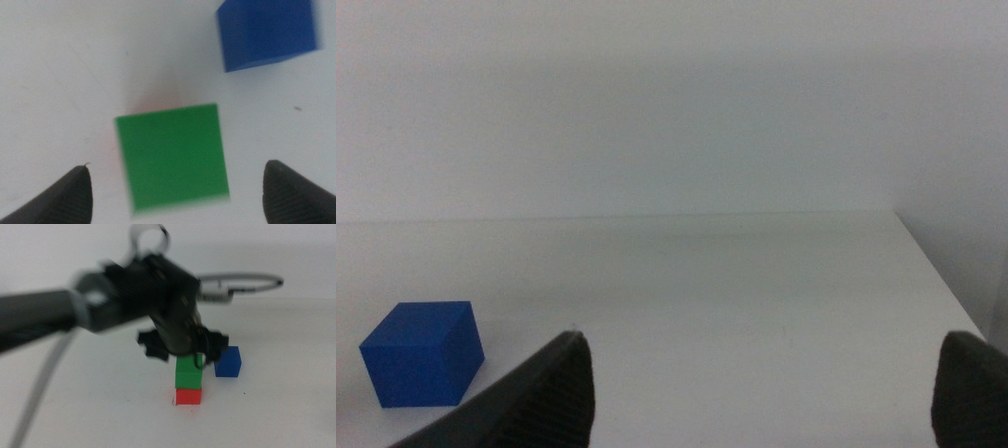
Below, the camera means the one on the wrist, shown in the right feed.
side-to-side offset of the blue cube near (422, 352) from fingertips
In cm, please. Positive means right.

-20.0

How far forward of the tool tip is the blue cube near (422, 352), along the tool axis? In cm, please.

20.1

